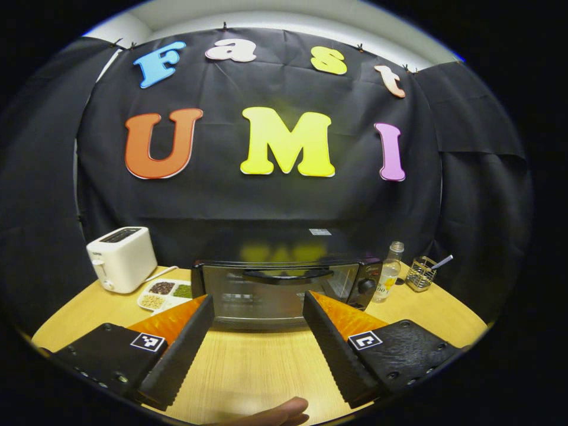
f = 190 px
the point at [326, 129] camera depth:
610 millimetres
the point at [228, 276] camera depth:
257 millimetres
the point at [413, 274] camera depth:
461 millimetres
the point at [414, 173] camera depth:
681 millimetres
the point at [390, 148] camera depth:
632 millimetres
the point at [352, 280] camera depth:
283 millimetres
